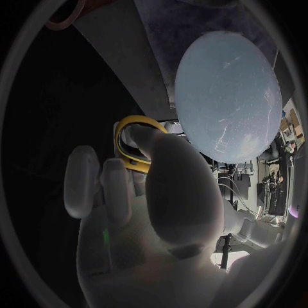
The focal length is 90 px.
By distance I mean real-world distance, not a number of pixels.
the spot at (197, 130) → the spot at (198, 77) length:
2.1 inches.
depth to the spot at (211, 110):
2.9 inches.
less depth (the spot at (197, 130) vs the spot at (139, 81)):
The spot at (197, 130).
